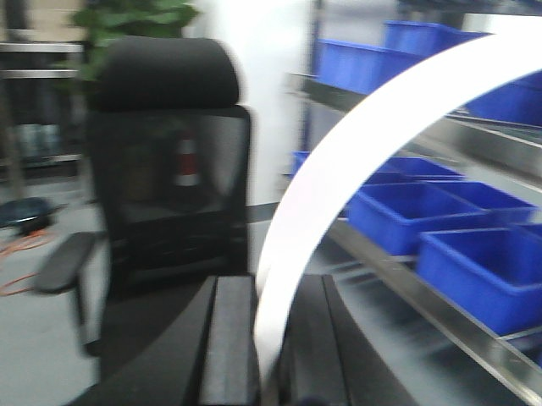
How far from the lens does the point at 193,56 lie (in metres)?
1.107

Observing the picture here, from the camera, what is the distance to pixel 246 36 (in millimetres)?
2194

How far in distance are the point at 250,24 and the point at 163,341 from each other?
225.3cm

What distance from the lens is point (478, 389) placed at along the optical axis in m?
1.628

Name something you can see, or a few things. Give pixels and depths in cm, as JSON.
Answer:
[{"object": "white curved PVC pipe", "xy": [363, 144], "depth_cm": 8.8}]

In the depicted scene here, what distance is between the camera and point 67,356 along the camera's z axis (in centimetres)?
170.9

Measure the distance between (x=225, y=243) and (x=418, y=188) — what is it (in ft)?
2.860

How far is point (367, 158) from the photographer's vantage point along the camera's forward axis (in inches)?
3.43

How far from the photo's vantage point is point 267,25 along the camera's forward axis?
7.174 feet

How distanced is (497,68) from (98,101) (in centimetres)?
111.0

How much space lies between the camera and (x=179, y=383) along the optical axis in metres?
0.071

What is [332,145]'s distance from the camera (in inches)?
3.69

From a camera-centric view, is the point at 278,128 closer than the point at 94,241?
No

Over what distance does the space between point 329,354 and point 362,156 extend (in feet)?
0.130

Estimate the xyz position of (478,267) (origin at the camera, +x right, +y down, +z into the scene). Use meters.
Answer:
(0.577, 0.218, 1.101)

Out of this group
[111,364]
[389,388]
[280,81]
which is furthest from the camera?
[280,81]

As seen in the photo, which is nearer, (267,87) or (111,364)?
(111,364)

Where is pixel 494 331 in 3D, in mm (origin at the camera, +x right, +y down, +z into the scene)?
(607, 377, 1076)
